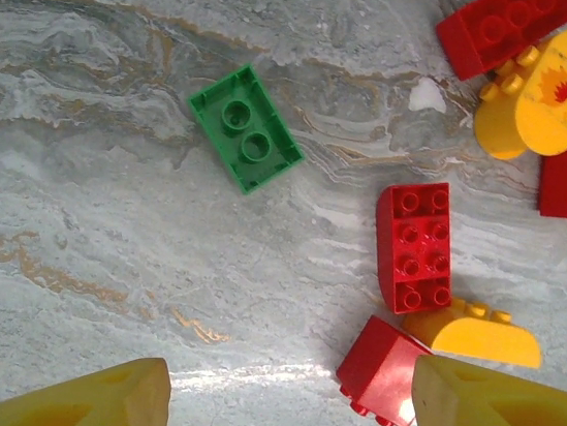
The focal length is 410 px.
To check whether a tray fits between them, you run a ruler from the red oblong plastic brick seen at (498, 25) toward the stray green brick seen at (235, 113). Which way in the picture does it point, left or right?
left
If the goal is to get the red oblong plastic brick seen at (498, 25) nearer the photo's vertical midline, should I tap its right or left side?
right
